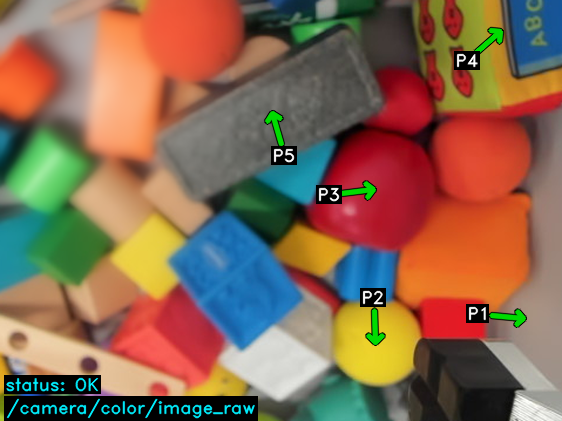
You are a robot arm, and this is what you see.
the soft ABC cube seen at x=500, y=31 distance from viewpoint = 31.2 centimeters.
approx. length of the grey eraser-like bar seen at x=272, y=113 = 12.5 centimeters.
